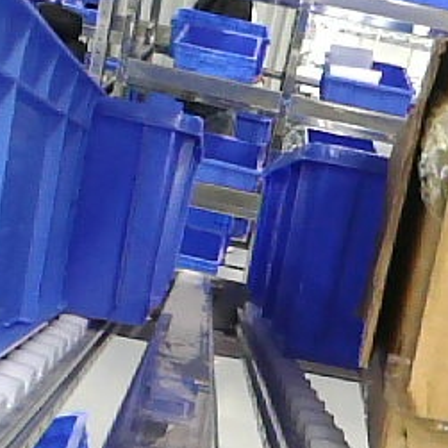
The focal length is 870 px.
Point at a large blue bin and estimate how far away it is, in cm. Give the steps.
Location: (322, 211)
Edge pixels: (298, 357), (332, 147)
Apparent size = √((332 − 298)² + (357 − 147)²) = 213 px
Physical size ≈ 17.3 cm
Depth = focal length × physical size ÷ apparent size = 870 × 17.3 ÷ 213 = 70.7 cm
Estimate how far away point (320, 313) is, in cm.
71.6
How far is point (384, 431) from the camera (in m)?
0.40
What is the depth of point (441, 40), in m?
0.39
